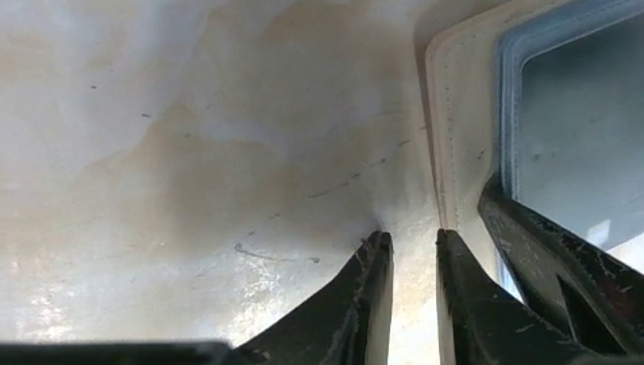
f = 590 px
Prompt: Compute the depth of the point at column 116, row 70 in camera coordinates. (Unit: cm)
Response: ~10.2 cm

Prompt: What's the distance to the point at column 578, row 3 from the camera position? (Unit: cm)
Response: ~12.8 cm

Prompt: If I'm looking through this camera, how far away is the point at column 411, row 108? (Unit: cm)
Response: ~13.2 cm

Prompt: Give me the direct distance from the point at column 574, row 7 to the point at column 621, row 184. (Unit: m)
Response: ~0.064 m

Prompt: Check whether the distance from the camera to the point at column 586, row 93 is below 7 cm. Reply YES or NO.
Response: NO

